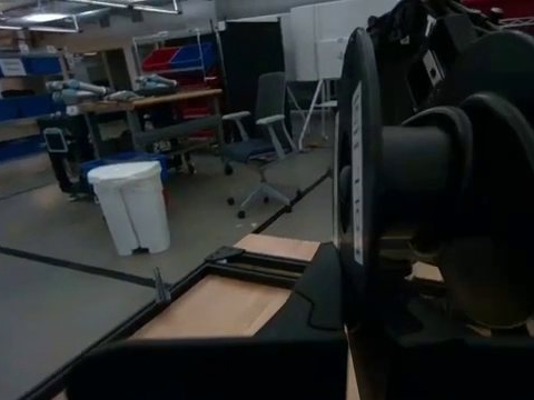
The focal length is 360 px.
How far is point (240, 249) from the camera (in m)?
0.773
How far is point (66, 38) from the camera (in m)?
4.924
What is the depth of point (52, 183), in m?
4.290
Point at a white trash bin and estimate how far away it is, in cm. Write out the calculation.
Position in the image: (126, 182)
Endpoints: (123, 164), (134, 249)
Apparent size = √((134 - 123)² + (249 - 164)²) = 86 px
True size ≈ 59.8 cm
Depth = focal length × true size / apparent size = 360 × 59.8 / 86 = 250.3 cm
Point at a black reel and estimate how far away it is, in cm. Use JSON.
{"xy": [452, 200], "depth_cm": 11.2}
